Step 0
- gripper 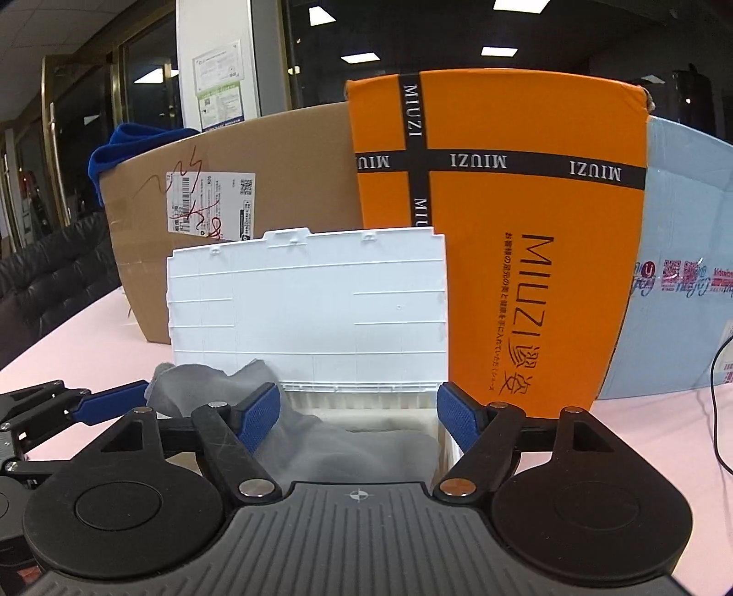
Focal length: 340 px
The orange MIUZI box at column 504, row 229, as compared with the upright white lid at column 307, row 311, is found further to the right in the image.
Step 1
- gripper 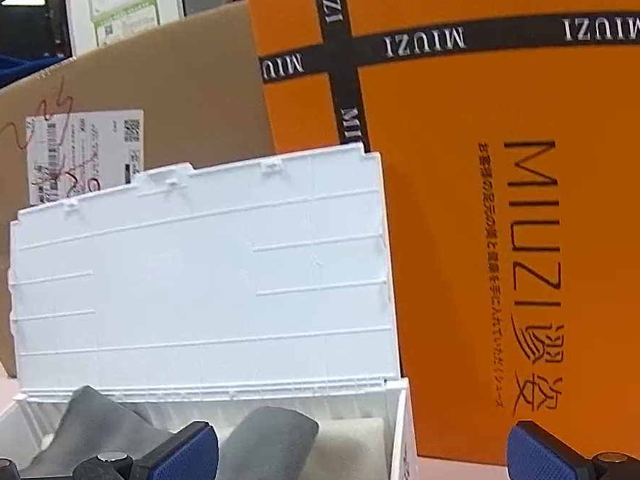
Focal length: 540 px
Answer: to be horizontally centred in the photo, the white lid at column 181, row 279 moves right.
